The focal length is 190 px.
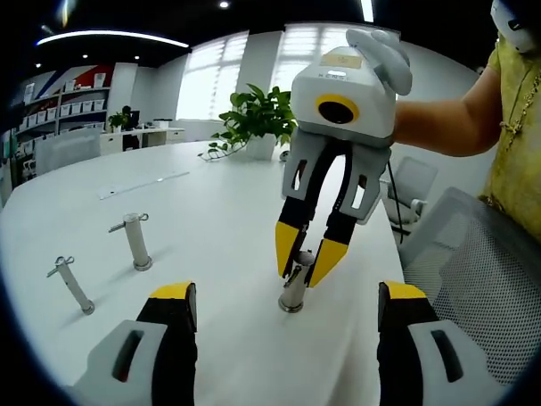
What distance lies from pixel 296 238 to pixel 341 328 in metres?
0.105

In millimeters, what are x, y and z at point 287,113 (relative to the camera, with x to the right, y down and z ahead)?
(68, -384, 745)

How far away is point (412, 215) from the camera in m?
1.250

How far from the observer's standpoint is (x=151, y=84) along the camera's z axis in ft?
12.029

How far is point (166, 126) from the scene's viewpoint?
9.905 ft

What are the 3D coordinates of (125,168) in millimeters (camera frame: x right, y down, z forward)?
(-510, -118, 504)

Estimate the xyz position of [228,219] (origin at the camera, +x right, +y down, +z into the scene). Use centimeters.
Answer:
(-7.2, 2.9, 31.6)

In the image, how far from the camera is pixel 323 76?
3.26 inches

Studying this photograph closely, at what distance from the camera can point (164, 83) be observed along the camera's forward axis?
3.436 metres

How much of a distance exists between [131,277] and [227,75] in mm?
3471

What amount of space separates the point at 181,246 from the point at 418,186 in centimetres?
184.4

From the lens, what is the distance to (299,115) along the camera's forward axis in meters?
0.127

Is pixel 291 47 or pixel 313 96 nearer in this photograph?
pixel 313 96

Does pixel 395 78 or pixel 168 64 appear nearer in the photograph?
pixel 395 78

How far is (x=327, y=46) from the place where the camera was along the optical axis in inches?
71.44

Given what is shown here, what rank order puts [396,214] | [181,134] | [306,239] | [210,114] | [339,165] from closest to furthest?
1. [306,239]
2. [339,165]
3. [396,214]
4. [181,134]
5. [210,114]

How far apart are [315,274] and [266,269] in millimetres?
92

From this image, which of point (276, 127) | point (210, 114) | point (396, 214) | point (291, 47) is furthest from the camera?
point (210, 114)

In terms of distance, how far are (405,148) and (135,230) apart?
242.2 centimetres

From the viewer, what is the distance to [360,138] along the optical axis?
0.403 ft

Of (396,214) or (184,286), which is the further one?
(396,214)

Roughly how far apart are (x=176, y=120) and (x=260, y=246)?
169.13 inches

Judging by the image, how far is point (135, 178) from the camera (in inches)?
16.81
